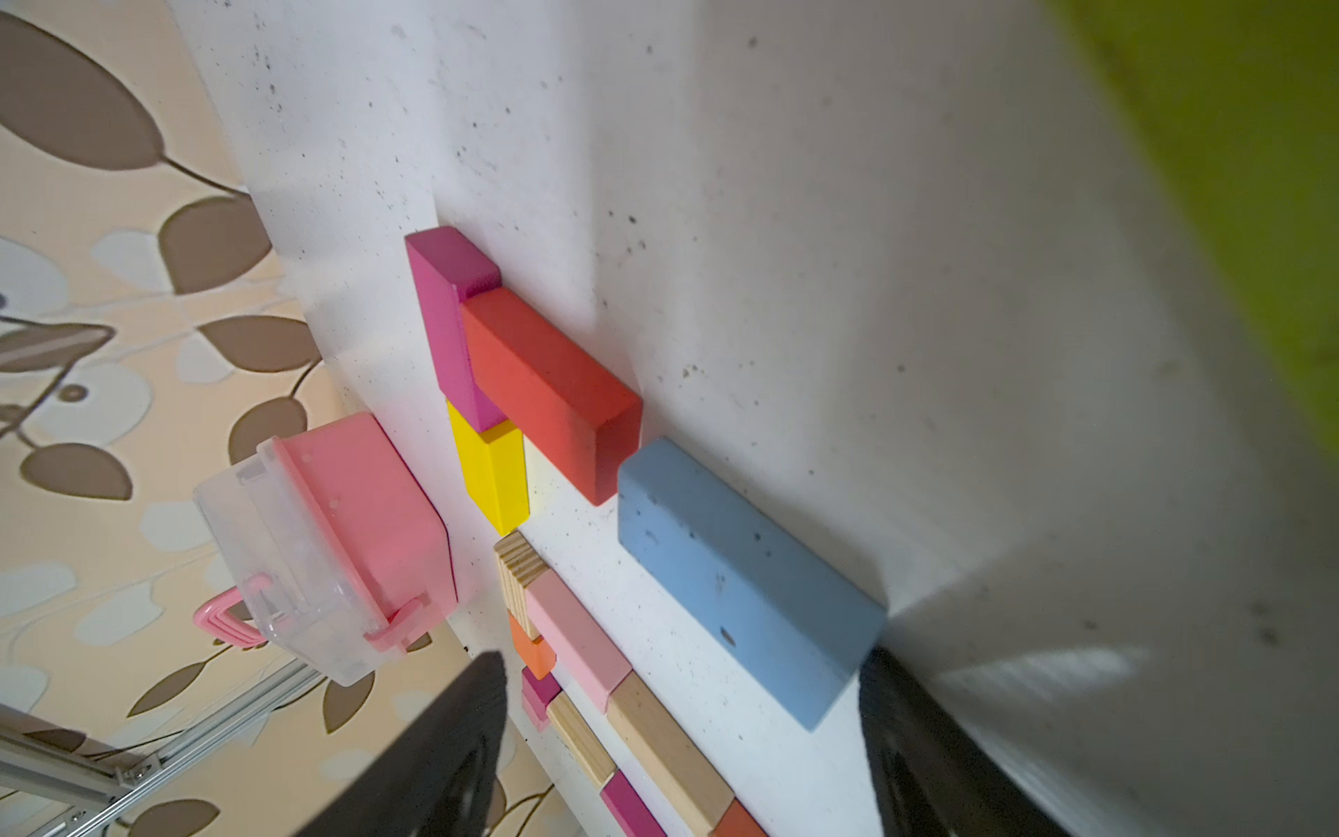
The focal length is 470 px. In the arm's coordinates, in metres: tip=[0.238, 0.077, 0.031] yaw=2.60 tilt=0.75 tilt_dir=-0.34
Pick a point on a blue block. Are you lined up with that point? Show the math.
Blue block: at (769, 600)
Spot straight below the gripper: (721, 632)
Gap right in the image ≈ 0.009 m
Gap up in the image ≈ 0.020 m
Image right, in the arm's axes = (cos(yaw), sin(yaw)) = (cos(2.60), sin(2.60)) = (-0.857, 0.516)
Image up, in the arm's axes = (-sin(yaw), cos(yaw)) = (-0.516, -0.857)
Move = gap right · image right + gap up · image up = 0.009 · (-0.857, 0.516) + 0.020 · (-0.516, -0.857) = (-0.018, -0.012) m
Goal = tip + move = (0.238, 0.077) + (-0.018, -0.012) = (0.220, 0.065) m
Length of the move = √((-0.018)² + (-0.012)²) = 0.022 m
Lined up (within 0.02 m)? 0.022 ≥ 0.02, so no
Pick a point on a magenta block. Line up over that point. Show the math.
Magenta block: at (453, 271)
Spot straight below the gripper: (721, 632)
Gap right in the image ≈ -0.104 m
Gap up in the image ≈ 0.051 m
Image right, in the arm's axes = (cos(yaw), sin(yaw)) = (cos(2.60), sin(2.60)) = (-0.857, 0.516)
Image up, in the arm's axes = (-sin(yaw), cos(yaw)) = (-0.516, -0.857)
Move = gap right · image right + gap up · image up = -0.104 · (-0.857, 0.516) + 0.051 · (-0.516, -0.857) = (0.063, -0.097) m
Goal = tip + move = (0.238, 0.077) + (0.063, -0.097) = (0.301, -0.020) m
Length of the move = √(0.063² + (-0.097)²) = 0.116 m
Lined up before the move (within 0.02 m)? 0.116 ≥ 0.02, so no
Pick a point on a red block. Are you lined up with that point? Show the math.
Red block: at (560, 396)
Spot straight below the gripper: (721, 632)
Gap right in the image ≈ -0.053 m
Gap up in the image ≈ 0.035 m
Image right, in the arm's axes = (cos(yaw), sin(yaw)) = (cos(2.60), sin(2.60)) = (-0.857, 0.516)
Image up, in the arm's axes = (-sin(yaw), cos(yaw)) = (-0.516, -0.857)
Move = gap right · image right + gap up · image up = -0.053 · (-0.857, 0.516) + 0.035 · (-0.516, -0.857) = (0.027, -0.057) m
Goal = tip + move = (0.238, 0.077) + (0.027, -0.057) = (0.265, 0.020) m
Length of the move = √(0.027² + (-0.057)²) = 0.063 m
Lined up (within 0.02 m)? 0.063 ≥ 0.02, so no
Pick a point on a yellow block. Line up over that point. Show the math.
Yellow block: at (490, 451)
Spot straight below the gripper: (721, 632)
Gap right in the image ≈ -0.111 m
Gap up in the image ≈ -0.015 m (measured in the arm's xy plane; from this camera angle, the point appears above the landing spot)
Image right, in the arm's axes = (cos(yaw), sin(yaw)) = (cos(2.60), sin(2.60)) = (-0.857, 0.516)
Image up, in the arm's axes = (-sin(yaw), cos(yaw)) = (-0.516, -0.857)
Move = gap right · image right + gap up · image up = -0.111 · (-0.857, 0.516) + (-0.015) · (-0.516, -0.857) = (0.103, -0.044) m
Goal = tip + move = (0.238, 0.077) + (0.103, -0.044) = (0.341, 0.033) m
Length of the move = √(0.103² + (-0.044)²) = 0.112 m
Lined up before the move (within 0.02 m)? 0.112 ≥ 0.02, so no
